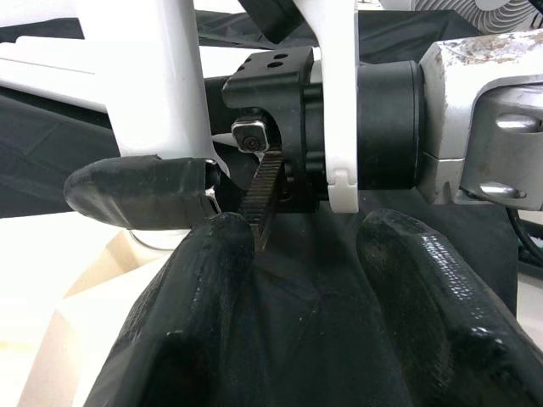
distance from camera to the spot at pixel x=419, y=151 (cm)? 11.5 centimeters
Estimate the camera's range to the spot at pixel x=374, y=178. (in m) 0.123 meters
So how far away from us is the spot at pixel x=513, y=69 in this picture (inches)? 3.7 inches
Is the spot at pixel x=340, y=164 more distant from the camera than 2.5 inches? Yes
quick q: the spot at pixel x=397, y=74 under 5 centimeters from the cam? No
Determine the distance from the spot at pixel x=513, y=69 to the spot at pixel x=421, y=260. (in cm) 6.5 centimeters
